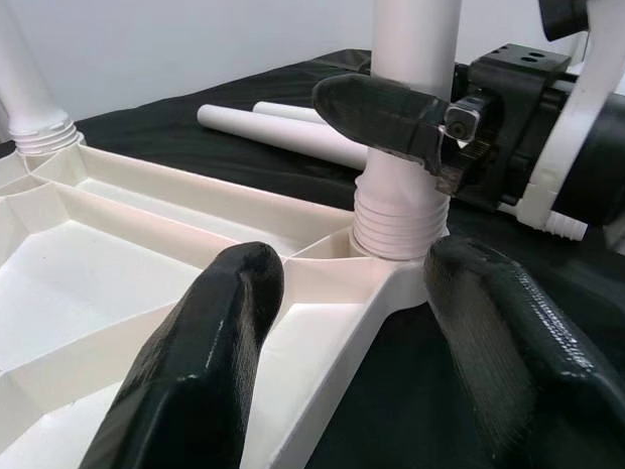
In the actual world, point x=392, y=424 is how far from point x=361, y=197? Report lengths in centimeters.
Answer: I get 10.6 cm.
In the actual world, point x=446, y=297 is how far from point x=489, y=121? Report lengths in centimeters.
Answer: I get 8.1 cm.
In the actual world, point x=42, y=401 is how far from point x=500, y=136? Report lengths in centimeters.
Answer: I get 21.2 cm.
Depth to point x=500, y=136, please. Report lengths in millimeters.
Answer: I'd estimate 143 mm.
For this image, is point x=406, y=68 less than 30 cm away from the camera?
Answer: Yes.
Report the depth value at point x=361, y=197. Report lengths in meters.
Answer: It's 0.208 m away.
